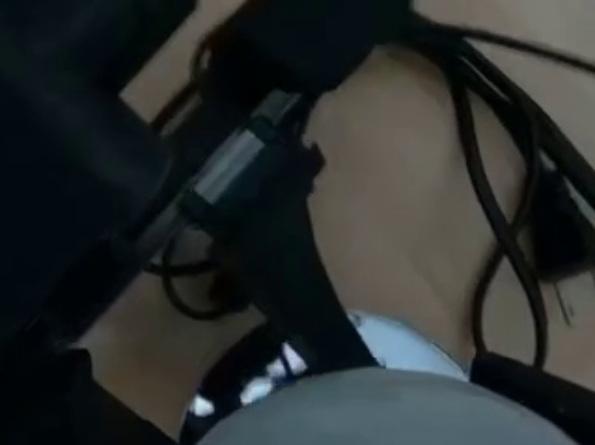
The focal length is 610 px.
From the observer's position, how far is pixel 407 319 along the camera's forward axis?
219 mm

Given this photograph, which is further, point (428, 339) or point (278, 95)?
point (428, 339)

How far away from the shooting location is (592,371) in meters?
0.222

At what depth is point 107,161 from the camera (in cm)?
6.9

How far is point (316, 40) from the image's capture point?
136 mm

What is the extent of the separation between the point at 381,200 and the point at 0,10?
176 millimetres

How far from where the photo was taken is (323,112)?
23.3 centimetres

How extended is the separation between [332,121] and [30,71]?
0.571ft

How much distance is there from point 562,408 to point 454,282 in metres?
0.141

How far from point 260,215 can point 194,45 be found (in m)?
0.122

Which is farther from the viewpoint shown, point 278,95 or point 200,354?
point 200,354

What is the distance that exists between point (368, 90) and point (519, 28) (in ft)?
0.202

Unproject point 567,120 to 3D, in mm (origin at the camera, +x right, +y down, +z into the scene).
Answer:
(98, -37, 238)

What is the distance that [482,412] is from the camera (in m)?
0.072

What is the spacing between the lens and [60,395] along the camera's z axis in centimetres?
8.4

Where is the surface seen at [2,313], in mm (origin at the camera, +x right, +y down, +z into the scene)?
(-35, 11, 67)

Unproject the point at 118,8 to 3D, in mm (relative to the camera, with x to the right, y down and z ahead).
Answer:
(-22, -26, 73)

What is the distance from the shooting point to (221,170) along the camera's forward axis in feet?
0.430

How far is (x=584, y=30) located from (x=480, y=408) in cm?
21.4

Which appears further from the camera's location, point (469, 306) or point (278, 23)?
point (469, 306)

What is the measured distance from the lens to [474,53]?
227 millimetres
